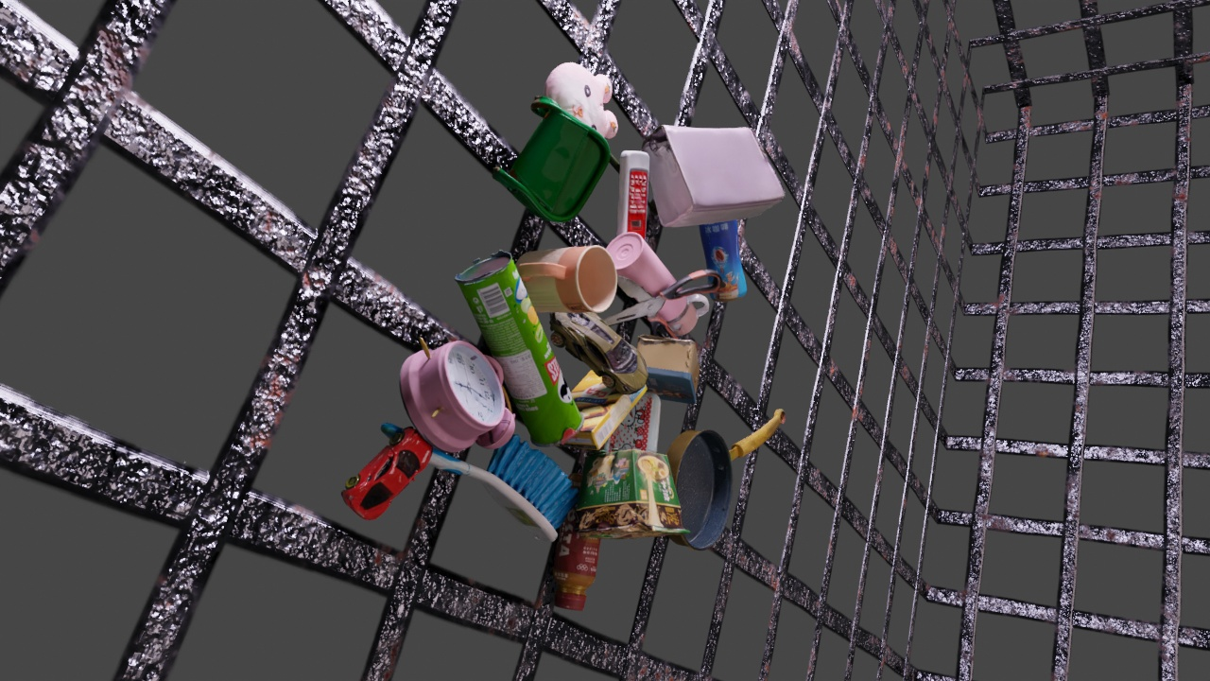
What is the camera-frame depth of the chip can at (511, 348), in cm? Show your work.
Edge pixels: (480, 259), (563, 443)
True span across the line of sight ≈ 23.7 cm
Span in pixels = sqrt((563 - 480)^2 + (443 - 259)^2) = 202 px
Focal length ≈ 870 px
Depth = focal length * true span / span in pixels = 870 * 23.7 / 202 = 102.1 cm
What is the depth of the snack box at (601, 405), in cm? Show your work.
Edge pixels: (593, 371), (576, 445)
True span across the line of sight ≈ 10.1 cm
Span in pixels = sqrt((593 - 576)^2 + (445 - 371)^2) = 76 px
Depth = focal length * true span / span in pixels = 870 * 10.1 / 76 = 115.6 cm
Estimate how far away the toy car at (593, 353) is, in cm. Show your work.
Edge pixels: (553, 313), (644, 387)
True span across the line of sight ≈ 15.5 cm
Span in pixels = sqrt((644 - 553)^2 + (387 - 313)^2) = 117 px
Depth = focal length * true span / span in pixels = 870 * 15.5 / 117 = 115.3 cm
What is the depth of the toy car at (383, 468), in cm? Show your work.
Edge pixels: (418, 432), (348, 506)
True span across the line of sight ≈ 10.5 cm
Span in pixels = sqrt((418 - 348)^2 + (506 - 432)^2) = 102 px
Depth = focal length * true span / span in pixels = 870 * 10.5 / 102 = 89.6 cm
